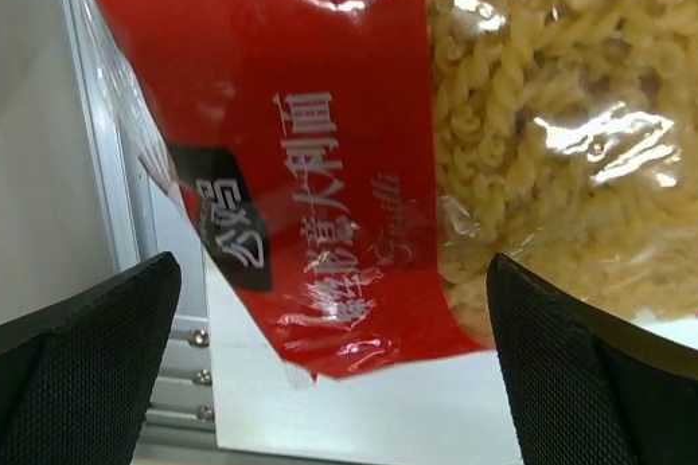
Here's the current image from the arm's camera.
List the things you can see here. Bag of spiral pasta, red label, two dark gripper fingers, white surface, metal frame, metal fittings
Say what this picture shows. A robot gripper's two dark fingers are positioned around a red-labelled bag of spiral pasta on a white surface.
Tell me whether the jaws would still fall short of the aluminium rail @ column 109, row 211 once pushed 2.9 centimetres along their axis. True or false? true
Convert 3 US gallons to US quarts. 3 US gallons is 12 US quarts.
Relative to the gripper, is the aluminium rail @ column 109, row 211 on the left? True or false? true
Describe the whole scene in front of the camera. A clear plastic bag of spiral pasta with a red label lies on a white surface, between two dark, textured gripper fingers. The label has white Chinese characters and a black patch on it. Metal frame pieces and a few shiny metal fittings are visible on the left.
